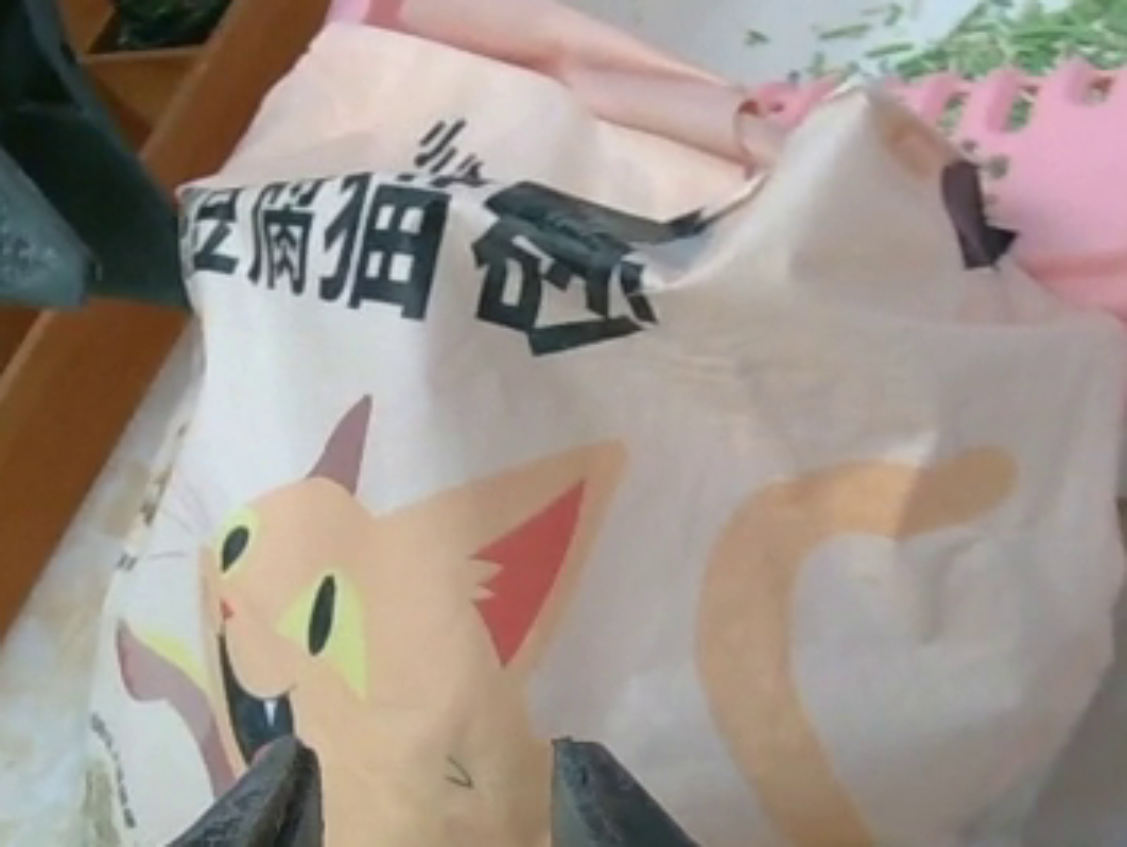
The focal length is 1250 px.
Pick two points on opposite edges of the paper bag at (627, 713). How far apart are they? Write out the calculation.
Real size ≈ 16.6 cm
Edge pixels: (107, 630), (1040, 779)
Apparent size = √((1040 - 107)² + (779 - 630)²) = 945 px
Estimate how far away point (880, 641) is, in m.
0.17
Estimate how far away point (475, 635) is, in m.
0.17
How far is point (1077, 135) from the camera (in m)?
0.20
